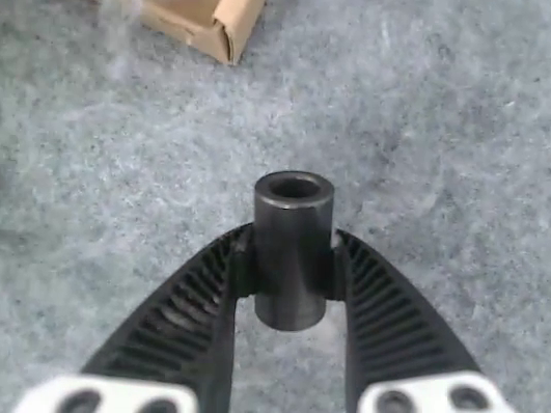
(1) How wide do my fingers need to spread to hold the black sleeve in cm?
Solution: About 2.0 cm, judging by the image.
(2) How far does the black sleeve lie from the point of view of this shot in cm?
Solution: 11.2 cm or so.
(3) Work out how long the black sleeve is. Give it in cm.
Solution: close to 4.1 cm
